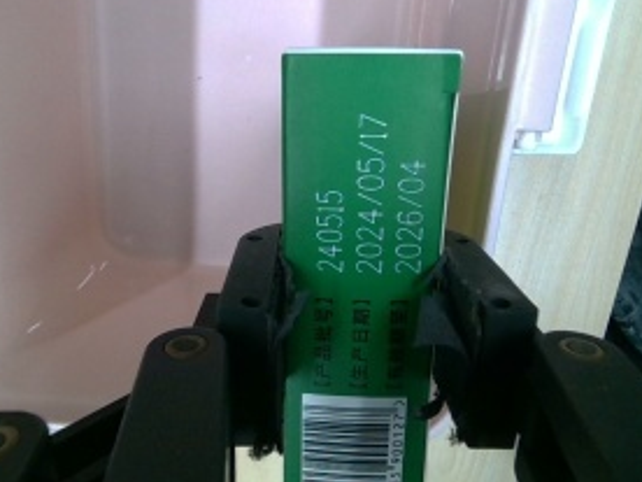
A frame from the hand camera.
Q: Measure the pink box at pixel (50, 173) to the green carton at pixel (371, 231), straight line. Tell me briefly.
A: Roughly 18.2 cm.
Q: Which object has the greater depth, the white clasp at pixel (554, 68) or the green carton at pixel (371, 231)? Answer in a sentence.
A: It's the white clasp.
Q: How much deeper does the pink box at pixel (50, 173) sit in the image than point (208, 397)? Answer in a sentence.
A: The pink box at pixel (50, 173) sits 15.6 cm further back.
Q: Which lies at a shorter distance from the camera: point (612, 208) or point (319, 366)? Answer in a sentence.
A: Point (319, 366) is in front.
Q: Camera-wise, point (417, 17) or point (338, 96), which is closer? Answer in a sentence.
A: I'd say point (338, 96).
